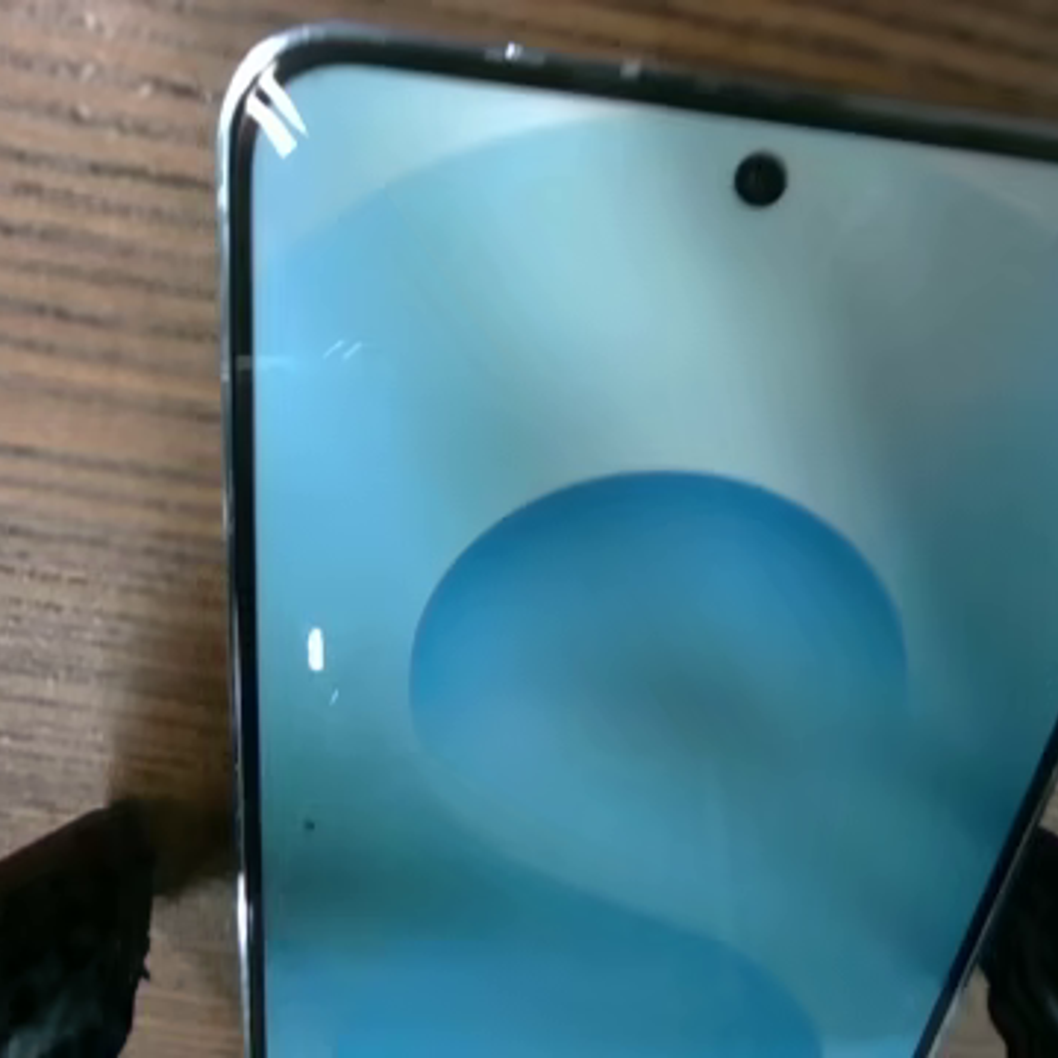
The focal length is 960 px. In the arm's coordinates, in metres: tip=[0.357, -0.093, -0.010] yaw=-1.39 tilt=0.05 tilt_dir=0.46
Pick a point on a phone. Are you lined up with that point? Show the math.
Phone: at (733, 368)
Spot straight below the gripper: (565, 869)
Error right in the image ≈ 0.012 m
Error up in the image ≈ 0.054 m
Image right, in the arm's axes = (cos(yaw), sin(yaw)) = (cos(-1.39), sin(-1.39)) = (0.180, -0.984)
Image up, in the arm's axes = (-sin(yaw), cos(yaw)) = (0.984, 0.180)
Move = error right × image right + error up × image up = 0.012 × (0.180, -0.984) + 0.054 × (0.984, 0.180) = (0.055, -0.002) m
Goal = tip + move = (0.357, -0.093) + (0.055, -0.002) = (0.412, -0.095) m
Distance to move = √(0.055² + (-0.002)²) = 0.055 m
Lined up (within 0.02 m)? 0.055 ≥ 0.02, so no
